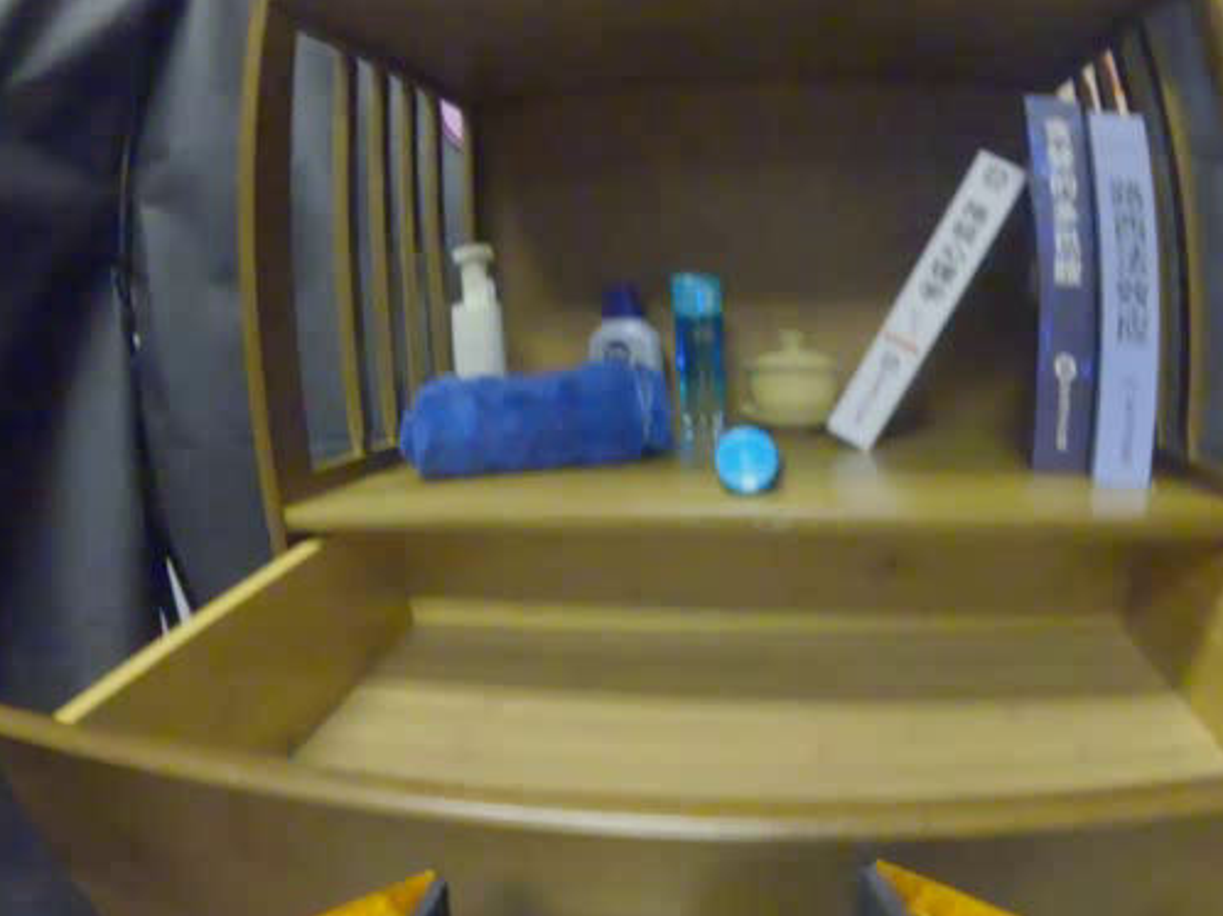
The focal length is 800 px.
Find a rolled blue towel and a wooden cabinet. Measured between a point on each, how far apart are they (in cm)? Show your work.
Rolled blue towel: pixel (529, 418), depth: about 47.0 cm
Wooden cabinet: pixel (764, 33), depth: about 47.6 cm
Offset across the image: about 40.4 cm
Depth offset = 47.6 - 47.0 = 0.6 cm
Distance = sqrt(offset across the image^2 + depth offset^2) = sqrt(40.4^2 + 0.6^2) = 40.4 cm
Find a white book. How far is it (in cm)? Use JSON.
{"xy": [929, 300], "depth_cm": 47.4}
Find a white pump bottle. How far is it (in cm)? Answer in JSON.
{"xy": [477, 315], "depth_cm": 60.7}
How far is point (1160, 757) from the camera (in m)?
0.348
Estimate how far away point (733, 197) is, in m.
0.627
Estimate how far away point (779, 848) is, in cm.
16.8
